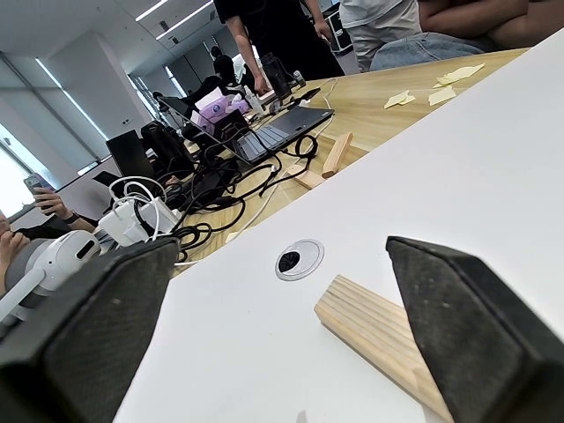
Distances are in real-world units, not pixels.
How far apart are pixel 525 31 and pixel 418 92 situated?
0.432 m

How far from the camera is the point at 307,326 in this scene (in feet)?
0.716

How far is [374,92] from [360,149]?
0.919ft

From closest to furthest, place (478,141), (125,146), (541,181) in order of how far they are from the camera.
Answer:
(541,181), (478,141), (125,146)

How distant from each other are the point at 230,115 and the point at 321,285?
99.6 cm

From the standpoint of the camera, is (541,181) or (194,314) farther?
(194,314)

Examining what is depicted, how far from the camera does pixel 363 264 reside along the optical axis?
0.238m

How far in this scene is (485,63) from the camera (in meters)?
0.441

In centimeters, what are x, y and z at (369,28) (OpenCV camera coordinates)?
(45.9, -103.4, 139.4)

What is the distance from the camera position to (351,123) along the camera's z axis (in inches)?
21.51

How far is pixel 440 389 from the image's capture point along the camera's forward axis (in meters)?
0.071

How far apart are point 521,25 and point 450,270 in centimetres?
92.9

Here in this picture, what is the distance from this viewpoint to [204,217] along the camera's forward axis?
1.850 feet

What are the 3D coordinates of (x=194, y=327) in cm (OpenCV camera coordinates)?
(-9.4, 10.8, 28.9)

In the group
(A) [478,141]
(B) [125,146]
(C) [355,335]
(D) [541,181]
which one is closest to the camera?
(C) [355,335]

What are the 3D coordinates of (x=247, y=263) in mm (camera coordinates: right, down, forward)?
(-43, 44, 333)

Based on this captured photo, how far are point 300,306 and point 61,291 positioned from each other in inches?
7.78

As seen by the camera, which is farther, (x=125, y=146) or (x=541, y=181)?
(x=125, y=146)

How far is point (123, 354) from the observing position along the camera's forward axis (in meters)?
0.067

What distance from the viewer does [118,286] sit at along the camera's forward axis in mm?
66

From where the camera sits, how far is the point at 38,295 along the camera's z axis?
0.502 metres

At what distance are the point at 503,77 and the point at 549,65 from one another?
49 millimetres
